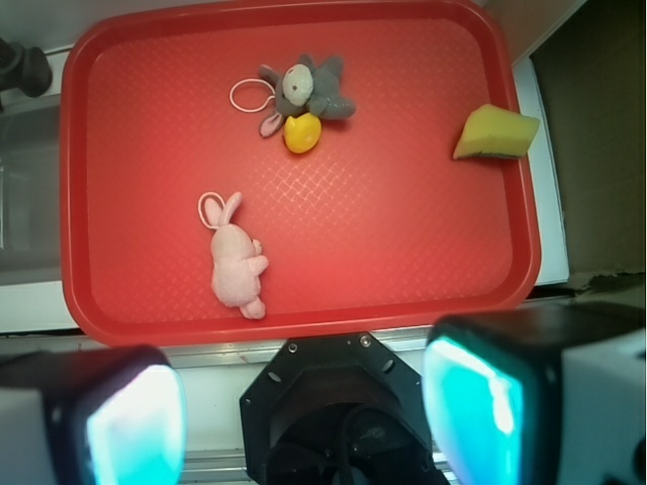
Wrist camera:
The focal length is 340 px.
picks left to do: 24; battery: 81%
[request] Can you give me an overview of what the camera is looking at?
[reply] A red tray sits on a light surface, with a gray plush toy, a pink plush rabbit and a small shiny yellow object lying in it. A yellow sponge-like wedge rests on the tray's right edge. Parts of the gripper, with bright cyan glowing pads, show along the bottom of the picture.
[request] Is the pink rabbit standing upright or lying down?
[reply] Lying down
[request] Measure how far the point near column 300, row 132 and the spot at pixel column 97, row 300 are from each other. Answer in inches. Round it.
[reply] 9 inches
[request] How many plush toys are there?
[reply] Two
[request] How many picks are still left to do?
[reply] There are 24 picks left to do.
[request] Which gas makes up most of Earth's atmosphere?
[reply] Nitrogen
